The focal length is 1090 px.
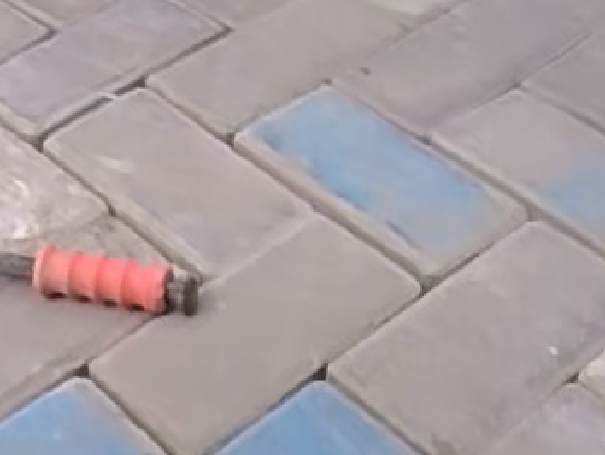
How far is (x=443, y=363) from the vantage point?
67.8cm

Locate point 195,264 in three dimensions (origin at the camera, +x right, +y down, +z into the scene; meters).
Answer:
(-0.072, 0.025, 0.736)

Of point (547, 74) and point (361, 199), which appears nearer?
point (361, 199)

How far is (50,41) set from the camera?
3.070 feet

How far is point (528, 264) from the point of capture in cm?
74.3

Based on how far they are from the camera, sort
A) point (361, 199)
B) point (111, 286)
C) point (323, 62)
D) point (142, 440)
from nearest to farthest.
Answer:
1. point (142, 440)
2. point (111, 286)
3. point (361, 199)
4. point (323, 62)

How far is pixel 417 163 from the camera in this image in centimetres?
82.8

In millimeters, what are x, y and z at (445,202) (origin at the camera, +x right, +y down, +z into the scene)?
(101, -17, 793)

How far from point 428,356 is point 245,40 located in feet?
1.239

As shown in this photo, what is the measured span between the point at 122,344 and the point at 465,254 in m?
0.241

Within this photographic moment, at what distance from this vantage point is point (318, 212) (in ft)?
2.576

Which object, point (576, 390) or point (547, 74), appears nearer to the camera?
point (576, 390)

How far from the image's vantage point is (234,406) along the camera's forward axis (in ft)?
2.126

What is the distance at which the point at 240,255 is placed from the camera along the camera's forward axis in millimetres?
752

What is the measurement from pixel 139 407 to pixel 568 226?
327 mm

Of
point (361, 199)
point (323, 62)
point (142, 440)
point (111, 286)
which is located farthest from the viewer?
point (323, 62)

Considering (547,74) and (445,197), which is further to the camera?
(547,74)

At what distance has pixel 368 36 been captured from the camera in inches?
37.69

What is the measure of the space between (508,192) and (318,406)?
0.243 meters

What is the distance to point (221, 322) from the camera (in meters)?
0.699

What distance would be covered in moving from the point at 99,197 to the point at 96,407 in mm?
197

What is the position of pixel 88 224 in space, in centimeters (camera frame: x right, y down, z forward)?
(-15.4, -0.2, 77.6)
